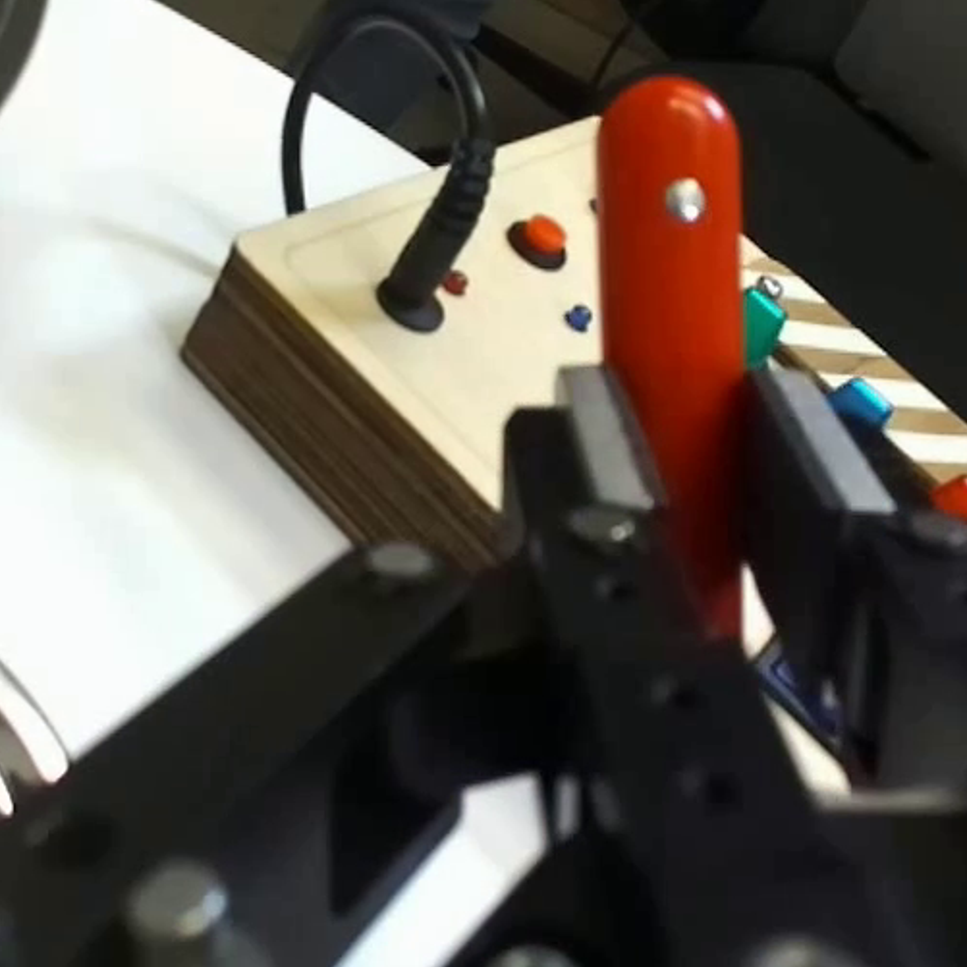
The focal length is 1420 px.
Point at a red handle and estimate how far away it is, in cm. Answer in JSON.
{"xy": [672, 170], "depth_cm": 16.6}
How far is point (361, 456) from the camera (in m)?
0.260
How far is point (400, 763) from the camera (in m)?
0.120
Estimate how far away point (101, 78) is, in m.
0.338
